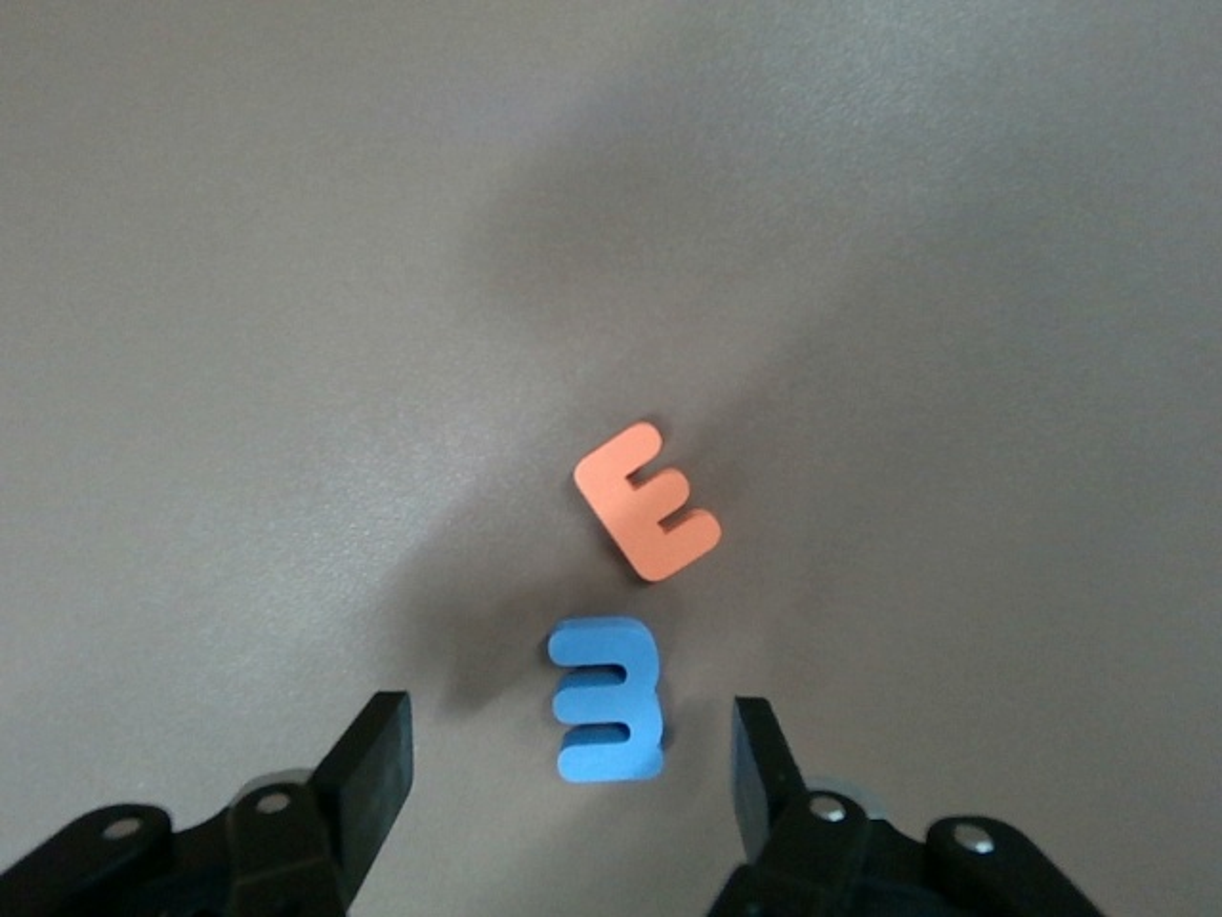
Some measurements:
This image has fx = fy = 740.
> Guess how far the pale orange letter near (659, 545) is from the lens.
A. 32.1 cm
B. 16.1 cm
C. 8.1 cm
B
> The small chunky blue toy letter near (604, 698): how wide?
2.3 cm
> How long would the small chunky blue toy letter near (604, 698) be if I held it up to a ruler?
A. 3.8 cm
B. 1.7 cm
A
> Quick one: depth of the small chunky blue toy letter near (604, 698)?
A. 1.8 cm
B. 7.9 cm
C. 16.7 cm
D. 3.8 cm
C
